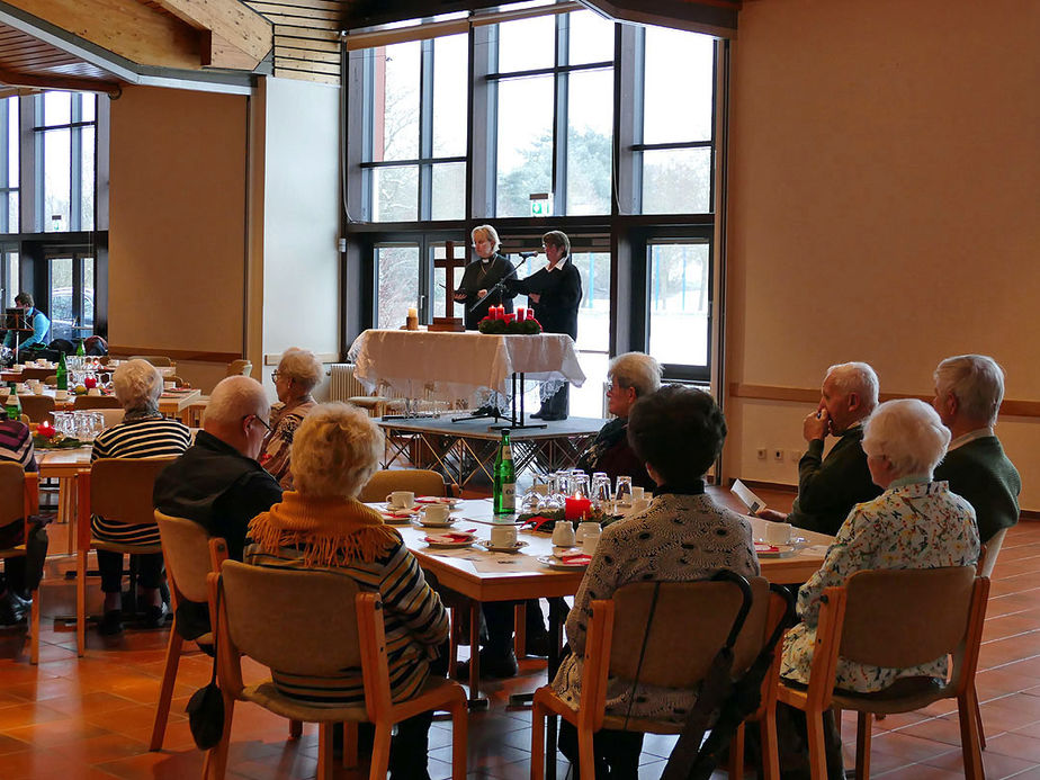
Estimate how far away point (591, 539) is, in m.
3.639
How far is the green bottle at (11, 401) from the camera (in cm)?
683.4
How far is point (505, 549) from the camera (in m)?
3.672
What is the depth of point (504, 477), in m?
4.344
